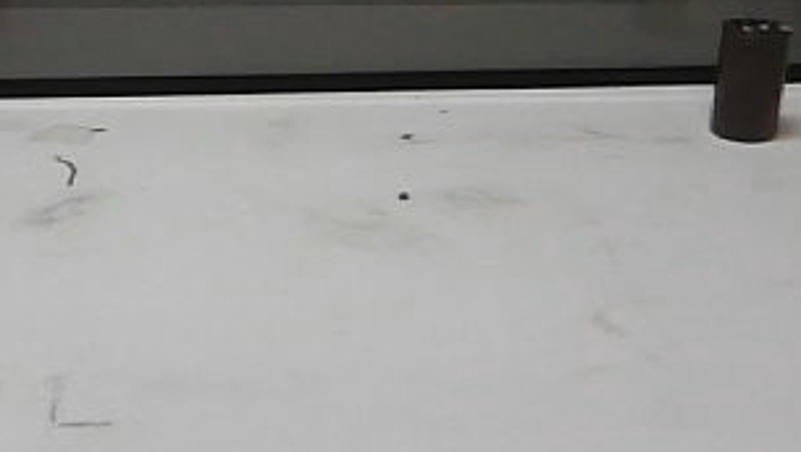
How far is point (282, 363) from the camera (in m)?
0.43
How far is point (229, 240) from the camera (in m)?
0.52
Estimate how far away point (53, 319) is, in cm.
46.2
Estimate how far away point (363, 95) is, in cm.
65.7
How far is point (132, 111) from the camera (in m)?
0.64
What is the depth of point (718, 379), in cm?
42.2
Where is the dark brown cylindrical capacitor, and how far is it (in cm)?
(752, 56), 57.5 cm
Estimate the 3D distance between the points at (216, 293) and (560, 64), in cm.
26.2
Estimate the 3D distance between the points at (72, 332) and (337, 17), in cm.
26.4
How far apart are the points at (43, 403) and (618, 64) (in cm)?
37.1
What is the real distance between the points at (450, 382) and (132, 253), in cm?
15.0
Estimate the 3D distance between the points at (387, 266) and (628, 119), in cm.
18.7
